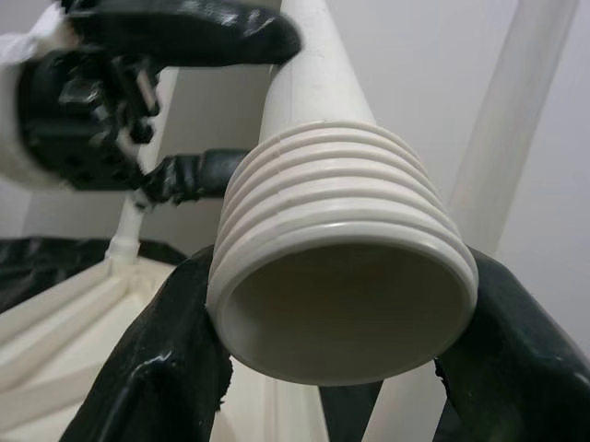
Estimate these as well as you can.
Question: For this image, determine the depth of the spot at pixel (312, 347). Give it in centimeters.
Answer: 7.5

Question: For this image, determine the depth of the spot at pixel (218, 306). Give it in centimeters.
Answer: 6.2

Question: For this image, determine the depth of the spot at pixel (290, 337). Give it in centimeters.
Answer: 7.5

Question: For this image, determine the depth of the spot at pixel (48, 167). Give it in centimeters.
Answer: 13.8

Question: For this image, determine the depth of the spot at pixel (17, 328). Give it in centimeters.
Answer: 35.4

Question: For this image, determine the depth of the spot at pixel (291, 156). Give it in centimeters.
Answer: 6.5

